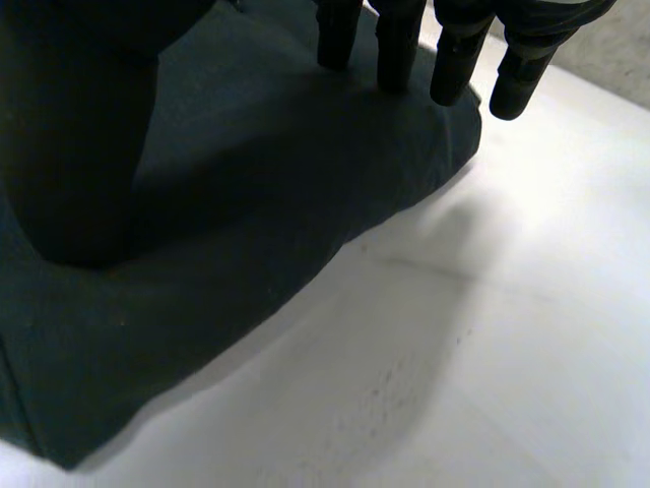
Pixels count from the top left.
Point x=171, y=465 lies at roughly 9.4 centimetres from the camera.
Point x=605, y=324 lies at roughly 16.7 centimetres from the camera.
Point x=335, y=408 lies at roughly 11.3 centimetres from the camera.
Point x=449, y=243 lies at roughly 18.0 centimetres from the camera.
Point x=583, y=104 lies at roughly 42.1 centimetres from the camera.
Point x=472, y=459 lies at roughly 11.2 centimetres from the camera.
